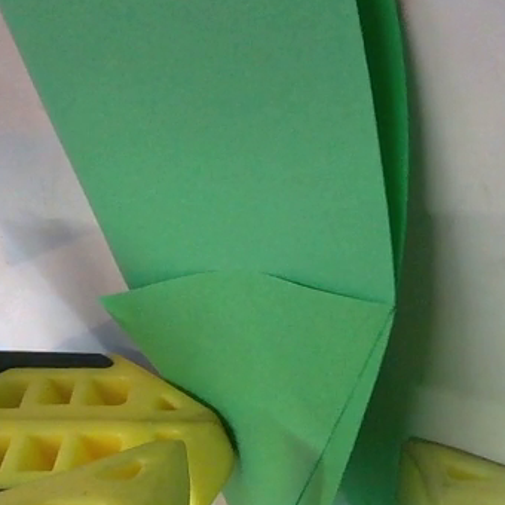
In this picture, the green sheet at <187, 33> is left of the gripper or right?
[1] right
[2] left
2
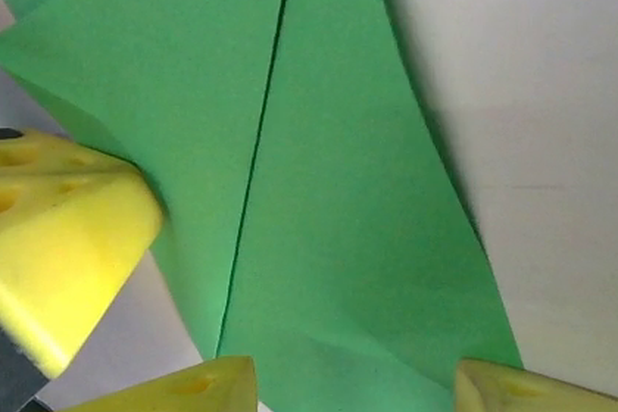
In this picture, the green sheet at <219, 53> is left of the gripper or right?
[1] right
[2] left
2
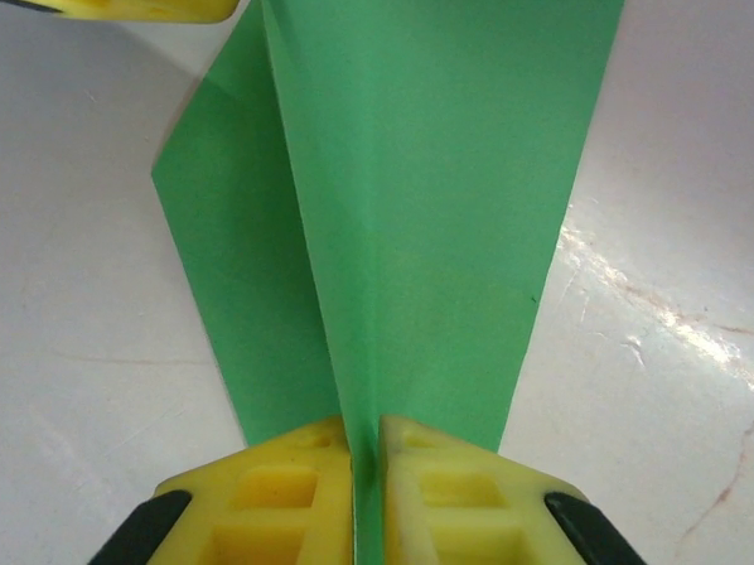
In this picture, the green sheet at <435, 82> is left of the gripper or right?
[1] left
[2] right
2
